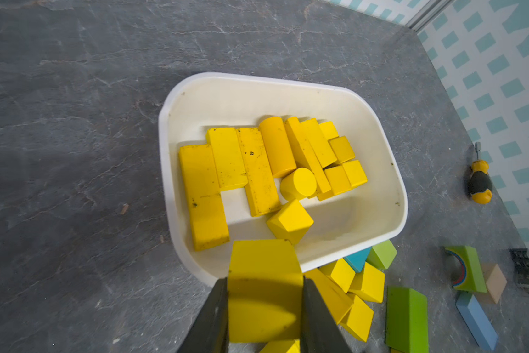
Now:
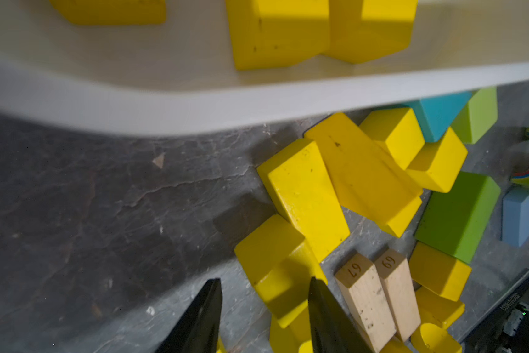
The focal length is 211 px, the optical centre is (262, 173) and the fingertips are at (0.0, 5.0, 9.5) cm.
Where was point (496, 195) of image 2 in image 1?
[424, 301]
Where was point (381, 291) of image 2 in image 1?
out of view
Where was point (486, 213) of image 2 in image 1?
[422, 316]
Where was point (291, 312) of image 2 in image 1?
out of view
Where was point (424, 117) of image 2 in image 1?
[348, 260]
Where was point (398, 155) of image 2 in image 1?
[340, 282]
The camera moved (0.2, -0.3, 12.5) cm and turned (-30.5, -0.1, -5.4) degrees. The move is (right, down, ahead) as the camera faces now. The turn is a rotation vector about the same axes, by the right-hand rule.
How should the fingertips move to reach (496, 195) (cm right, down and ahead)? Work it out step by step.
Same point in image 1: (424, 301)
Lens distortion: small
With the camera's turn undone = (424, 301) rotated by (30.5, 0.1, 5.4) degrees = (393, 188)
Shift in x = 393 - 496 = -103 px
Pixels from centre = 393 - 262 = 131 px
Depth = (focal length * move right - pixels from centre * move ahead) / shift = (211 * 0.2 - 131 * 12.5) / (-103) = (42.2 - 1637.5) / (-103) = -1595.3 / (-103) = 15.5 cm
Right of the camera = (x - centre x) * depth / focal length = (496 - 262) * 15.5 / 211 = 17.2 cm
Down from the camera = (y - centre y) * depth / focal length = (195 - 173) * 15.5 / 211 = 1.6 cm
From the fingertips = (right, down, depth) - fingertips = (17.2, 1.6, 15.5) - (0.0, 5.0, 9.5) = (17.2, -3.4, 6.0) cm
Between the fingers? no
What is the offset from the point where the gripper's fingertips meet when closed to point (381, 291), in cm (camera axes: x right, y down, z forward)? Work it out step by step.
Same point in image 1: out of view, so can't triangulate
Estimated depth: about 14.8 cm
Right of the camera: about 8.3 cm
Down from the camera: about 7.8 cm
From the fingertips = (right, down, depth) - fingertips = (8.3, 7.8, 14.8) - (0.0, 5.0, 9.5) = (8.3, 2.8, 5.3) cm
Between the fingers? no
